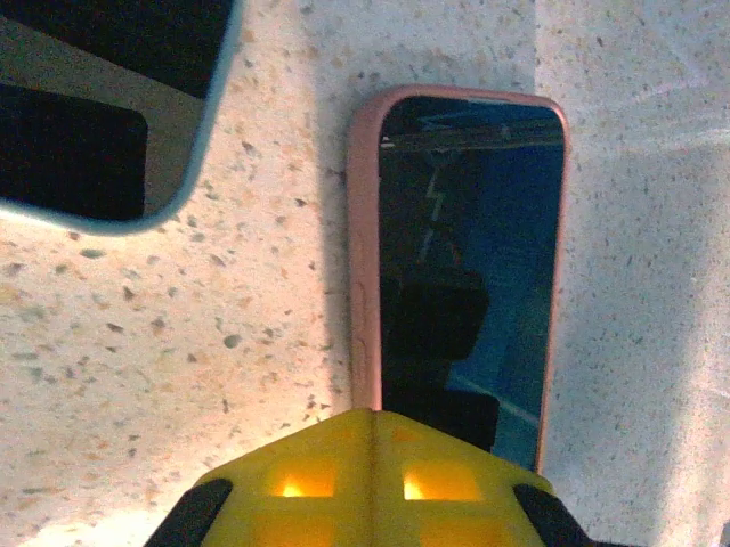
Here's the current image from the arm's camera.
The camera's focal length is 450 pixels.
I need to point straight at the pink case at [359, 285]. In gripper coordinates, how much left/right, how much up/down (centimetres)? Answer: 0.3 cm left, 2.3 cm up
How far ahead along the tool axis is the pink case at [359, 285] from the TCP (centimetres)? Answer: approx. 2.4 cm
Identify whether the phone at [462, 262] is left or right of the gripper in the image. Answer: right
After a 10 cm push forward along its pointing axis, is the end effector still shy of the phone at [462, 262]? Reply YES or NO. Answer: NO
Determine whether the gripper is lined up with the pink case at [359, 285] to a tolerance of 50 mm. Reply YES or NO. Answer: YES
